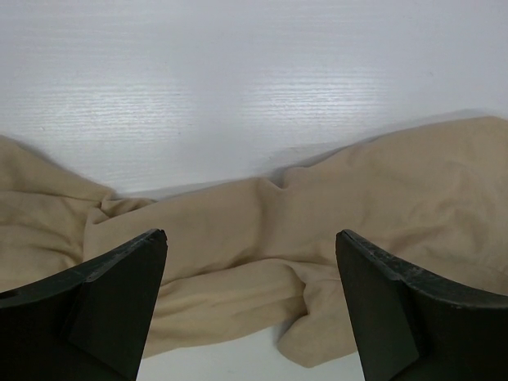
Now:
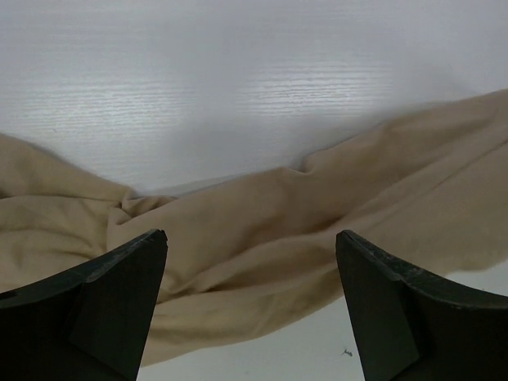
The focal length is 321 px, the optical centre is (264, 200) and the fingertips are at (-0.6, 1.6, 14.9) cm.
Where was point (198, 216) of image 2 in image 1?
[177, 220]
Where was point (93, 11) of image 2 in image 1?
[85, 14]
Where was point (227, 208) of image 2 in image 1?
[205, 214]
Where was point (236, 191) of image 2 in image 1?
[214, 197]
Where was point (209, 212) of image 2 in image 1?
[187, 217]
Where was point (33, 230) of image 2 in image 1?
[13, 226]
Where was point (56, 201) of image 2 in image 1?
[38, 198]
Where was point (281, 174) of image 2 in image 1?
[260, 186]
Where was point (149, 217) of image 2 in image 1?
[127, 218]
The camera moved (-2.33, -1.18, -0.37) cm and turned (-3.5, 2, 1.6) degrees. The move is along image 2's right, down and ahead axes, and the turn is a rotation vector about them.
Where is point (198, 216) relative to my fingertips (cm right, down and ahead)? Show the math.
Match in image 1: (177, 220)
Lens distortion: small
Corrected for the turn = (177, 220) rotated by (3.5, -2, -1.6) degrees = (165, 203)
Parallax in x = 165 - 198 = -33 px
Pixels from centre = 165 - 264 = -99 px
Depth = (focal length * move right - pixels from centre * move ahead) / parallax = (321 * (-2.33) - (-99) * (-0.37)) / (-33) = (-747.93 - 36.63) / (-33) = -784.56 / (-33) = 23.8 cm
Right of the camera = (x - centre x) * depth / focal length = (198 - 264) * 23.8 / 321 = -4.9 cm
Down from the camera = (y - centre y) * depth / focal length = (216 - 200) * 23.8 / 321 = 1.2 cm
Offset = (right, down, depth) - fingertips = (-4.9, 1.2, 23.8) - (-0.6, 1.6, 14.9) = (-4.3, -0.4, 8.9) cm
Between the fingers? no
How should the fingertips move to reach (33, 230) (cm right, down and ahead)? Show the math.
Match in image 1: (13, 226)
Lens distortion: small
Corrected for the turn = (13, 226) rotated by (3.5, -2, -1.6) degrees = (-4, 214)
Parallax in x = -4 - 33 = -37 px
Pixels from centre = -4 - 264 = -268 px
Depth = (focal length * move right - pixels from centre * move ahead) / parallax = (321 * (-2.33) - (-268) * (-0.37)) / (-37) = (-747.93 - 99.16) / (-37) = -847.09 / (-37) = 22.9 cm
Right of the camera ≈ -16.7 cm
Down from the camera ≈ 2.2 cm
Offset = (right, down, depth) - fingertips = (-16.7, 2.2, 22.9) - (-0.6, 1.6, 14.9) = (-16.1, 0.6, 8.0) cm
Between the fingers? no
